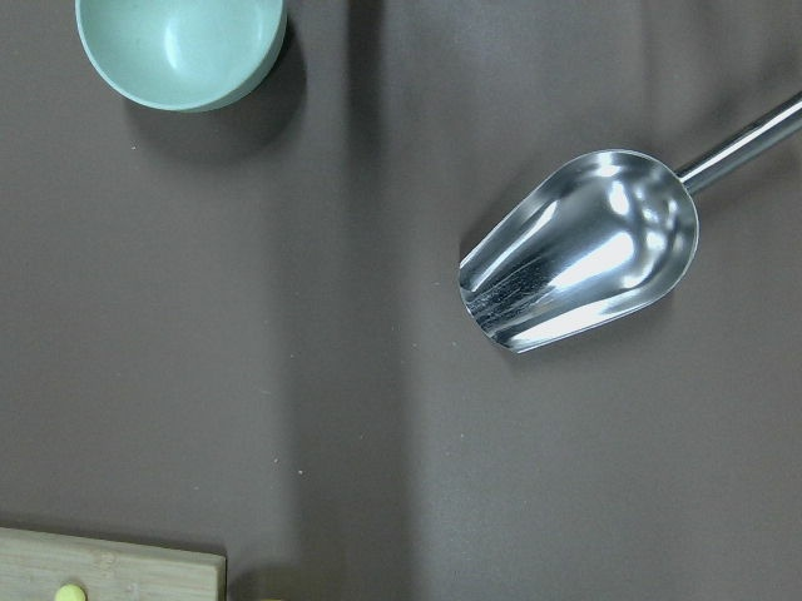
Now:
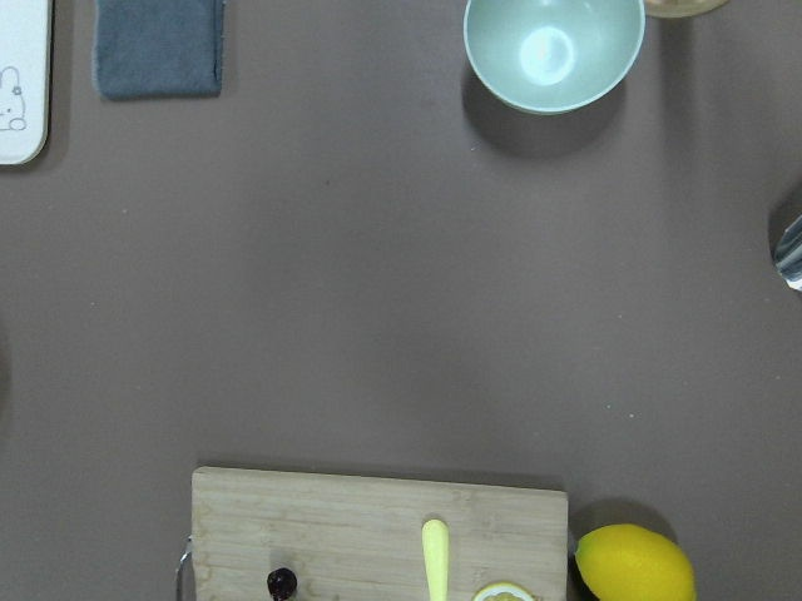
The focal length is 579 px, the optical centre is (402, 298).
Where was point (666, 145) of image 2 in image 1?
[349, 152]
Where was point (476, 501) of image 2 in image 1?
[119, 565]
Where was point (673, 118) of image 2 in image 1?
[358, 119]
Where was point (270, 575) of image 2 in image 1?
out of view
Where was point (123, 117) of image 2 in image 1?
out of view
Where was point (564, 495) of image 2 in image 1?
[216, 561]
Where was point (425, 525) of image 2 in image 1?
[60, 589]
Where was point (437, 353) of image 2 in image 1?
[91, 389]
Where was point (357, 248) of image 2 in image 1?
[5, 260]
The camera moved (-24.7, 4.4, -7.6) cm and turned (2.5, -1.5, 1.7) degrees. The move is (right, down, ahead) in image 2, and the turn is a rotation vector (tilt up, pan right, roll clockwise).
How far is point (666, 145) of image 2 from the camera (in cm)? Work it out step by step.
In image 1: (349, 152)
Lens distortion: small
Without the rotation = (349, 152) rotated by (-2.5, 1.5, -1.7) degrees = (361, 180)
Parallax in x = 361 - 666 = -305 px
Pixels from centre = 361 - 402 = -41 px
Depth = (focal length * move right - pixels from centre * move ahead) / parallax = (579 * (-24.7) - (-41) * (-7.6)) / (-305) = (-14301.3 - 311.6) / (-305) = -14612.9 / (-305) = 47.9 cm
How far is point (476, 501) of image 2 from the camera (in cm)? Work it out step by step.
In image 1: (119, 565)
Lens distortion: small
Without the rotation = (119, 565) rotated by (-2.5, 1.5, -1.7) degrees = (140, 601)
Parallax in x = 140 - 476 = -336 px
Pixels from centre = 140 - 402 = -262 px
Depth = (focal length * move right - pixels from centre * move ahead) / parallax = (579 * (-24.7) - (-262) * (-7.6)) / (-336) = (-14301.3 - 1991.2) / (-336) = -16292.5 / (-336) = 48.5 cm
